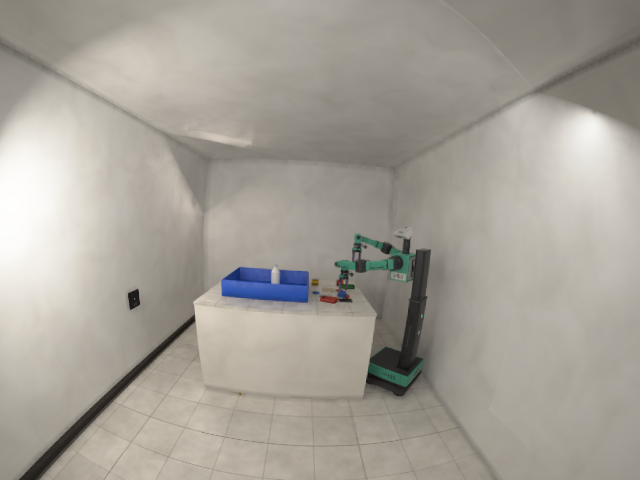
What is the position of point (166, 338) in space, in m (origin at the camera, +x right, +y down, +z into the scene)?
(-1.734, 1.112, 2.309)

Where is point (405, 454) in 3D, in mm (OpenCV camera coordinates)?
(557, 1397, 1140)

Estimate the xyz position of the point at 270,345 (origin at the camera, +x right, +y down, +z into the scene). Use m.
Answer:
(-0.367, 0.782, 1.720)

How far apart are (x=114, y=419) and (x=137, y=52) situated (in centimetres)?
231.7

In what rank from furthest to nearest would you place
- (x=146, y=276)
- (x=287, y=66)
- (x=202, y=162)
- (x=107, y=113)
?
(x=202, y=162) → (x=146, y=276) → (x=107, y=113) → (x=287, y=66)

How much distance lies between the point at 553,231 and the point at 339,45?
54.09 inches

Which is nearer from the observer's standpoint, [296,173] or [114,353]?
[114,353]

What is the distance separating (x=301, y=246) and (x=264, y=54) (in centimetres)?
270.4

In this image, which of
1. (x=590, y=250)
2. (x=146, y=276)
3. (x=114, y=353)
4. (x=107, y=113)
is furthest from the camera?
(x=146, y=276)

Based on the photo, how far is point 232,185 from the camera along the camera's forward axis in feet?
11.103

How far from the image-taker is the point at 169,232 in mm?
2439

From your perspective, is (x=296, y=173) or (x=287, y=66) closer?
(x=287, y=66)

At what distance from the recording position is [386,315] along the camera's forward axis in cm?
345.1

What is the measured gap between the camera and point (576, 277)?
0.693 metres

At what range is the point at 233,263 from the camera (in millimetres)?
3477

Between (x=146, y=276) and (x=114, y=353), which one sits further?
(x=146, y=276)

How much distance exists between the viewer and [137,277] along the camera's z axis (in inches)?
72.82

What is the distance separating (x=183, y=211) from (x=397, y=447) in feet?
10.460

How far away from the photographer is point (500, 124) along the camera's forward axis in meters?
1.218

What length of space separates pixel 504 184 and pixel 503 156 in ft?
0.605

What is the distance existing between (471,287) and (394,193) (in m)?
2.129

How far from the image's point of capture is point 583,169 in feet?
2.102

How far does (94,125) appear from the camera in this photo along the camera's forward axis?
1104mm
